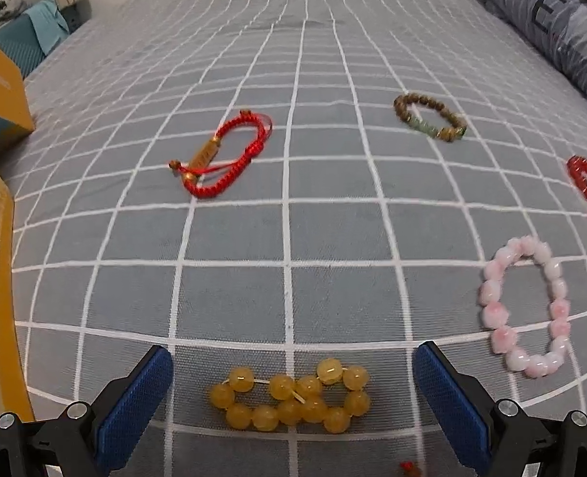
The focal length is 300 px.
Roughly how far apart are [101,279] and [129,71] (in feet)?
1.19

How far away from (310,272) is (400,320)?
44mm

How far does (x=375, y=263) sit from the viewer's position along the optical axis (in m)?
0.13

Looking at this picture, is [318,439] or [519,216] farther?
[519,216]

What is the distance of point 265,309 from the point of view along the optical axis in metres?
0.12

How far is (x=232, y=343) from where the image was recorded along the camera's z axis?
112 mm

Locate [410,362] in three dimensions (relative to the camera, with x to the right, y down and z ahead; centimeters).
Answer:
(4.7, 4.8, 10.4)

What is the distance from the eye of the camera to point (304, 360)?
10.7 centimetres

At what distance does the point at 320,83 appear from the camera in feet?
0.80

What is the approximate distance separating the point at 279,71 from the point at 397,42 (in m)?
0.23

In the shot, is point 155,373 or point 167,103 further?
point 167,103

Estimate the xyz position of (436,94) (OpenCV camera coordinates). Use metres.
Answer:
(0.136, -0.141, 0.238)

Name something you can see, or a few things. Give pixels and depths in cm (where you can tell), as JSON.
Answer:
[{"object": "pink bead bracelet", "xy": [525, 308]}, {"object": "grey checked bedsheet", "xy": [290, 250], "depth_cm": 13.5}, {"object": "red cord bracelet", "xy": [220, 155]}, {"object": "yellow bead bracelet", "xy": [295, 402]}]

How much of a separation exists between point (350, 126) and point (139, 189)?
144 millimetres

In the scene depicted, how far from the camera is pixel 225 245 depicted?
0.14 metres

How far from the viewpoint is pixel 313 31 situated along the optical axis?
380 millimetres

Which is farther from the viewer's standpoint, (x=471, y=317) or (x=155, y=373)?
(x=471, y=317)

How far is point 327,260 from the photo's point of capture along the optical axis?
0.432ft
